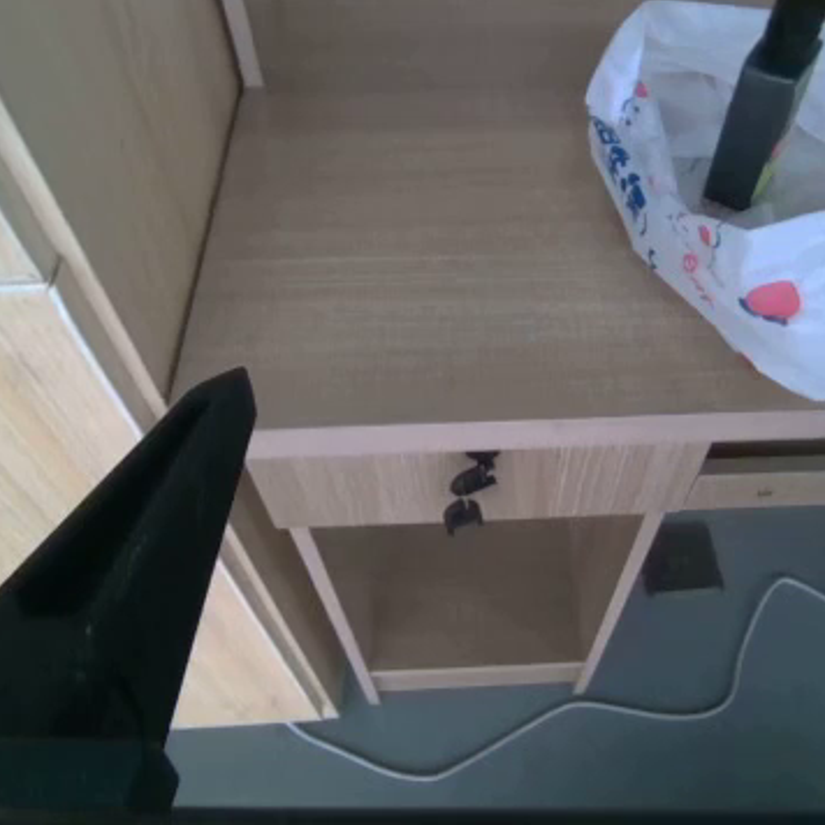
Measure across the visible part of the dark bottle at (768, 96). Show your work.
Real span ≈ 3.7 cm
Edges: (738, 85), (795, 106)
Span in the image = √((795 - 738)² + (106 - 85)²) = 61 px
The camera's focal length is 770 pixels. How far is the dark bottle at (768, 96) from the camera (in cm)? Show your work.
Depth = focal length × real span / span in the image = 770 × 3.7 / 61 = 46.7 cm
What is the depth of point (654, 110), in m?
0.540
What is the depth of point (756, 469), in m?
0.534
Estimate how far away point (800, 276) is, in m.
0.375
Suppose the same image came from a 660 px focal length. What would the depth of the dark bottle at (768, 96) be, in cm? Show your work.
Depth = focal length × real span / span in the image = 660 × 3.7 / 61 = 40.0 cm
